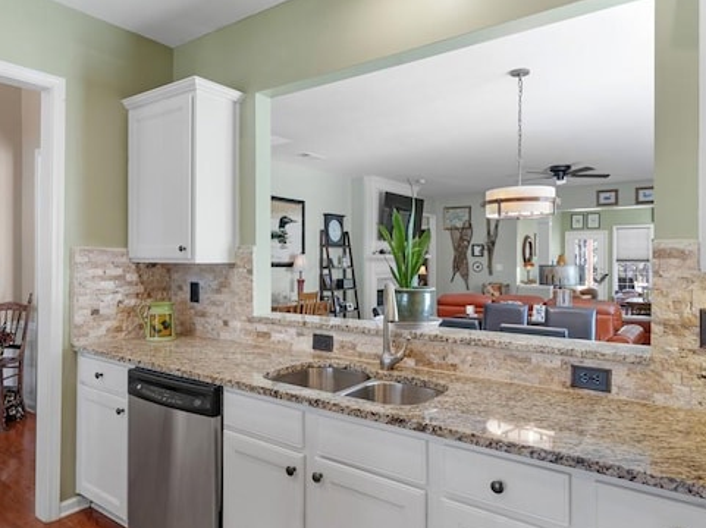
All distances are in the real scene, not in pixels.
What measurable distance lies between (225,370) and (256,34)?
1794mm

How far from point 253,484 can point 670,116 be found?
1933 millimetres

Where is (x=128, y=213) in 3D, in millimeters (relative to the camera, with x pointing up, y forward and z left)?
(298, 2937, 1319)

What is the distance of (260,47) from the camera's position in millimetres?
2699

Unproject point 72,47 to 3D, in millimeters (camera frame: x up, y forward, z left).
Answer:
(1169, 2677, 1514)

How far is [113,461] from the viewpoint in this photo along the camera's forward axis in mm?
2473

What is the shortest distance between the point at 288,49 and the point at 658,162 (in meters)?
1.78

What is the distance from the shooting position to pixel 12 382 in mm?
4318

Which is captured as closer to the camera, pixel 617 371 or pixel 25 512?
pixel 617 371

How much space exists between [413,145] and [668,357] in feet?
15.0

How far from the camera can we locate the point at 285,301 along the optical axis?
6584 millimetres

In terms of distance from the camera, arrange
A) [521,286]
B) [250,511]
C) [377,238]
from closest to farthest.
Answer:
[250,511], [377,238], [521,286]

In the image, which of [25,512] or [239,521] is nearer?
[239,521]

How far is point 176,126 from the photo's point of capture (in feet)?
8.65

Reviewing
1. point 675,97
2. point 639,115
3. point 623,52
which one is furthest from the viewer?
point 639,115

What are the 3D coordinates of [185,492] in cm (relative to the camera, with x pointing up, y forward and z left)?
(-95, 211, 70)

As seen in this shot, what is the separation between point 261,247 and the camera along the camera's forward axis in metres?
2.82

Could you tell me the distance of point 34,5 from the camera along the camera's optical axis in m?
2.51

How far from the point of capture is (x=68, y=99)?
2.67 metres

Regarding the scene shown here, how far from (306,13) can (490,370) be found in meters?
1.90

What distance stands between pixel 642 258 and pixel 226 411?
396 inches

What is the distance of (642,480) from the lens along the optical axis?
1.17 meters

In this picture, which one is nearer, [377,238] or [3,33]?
[3,33]
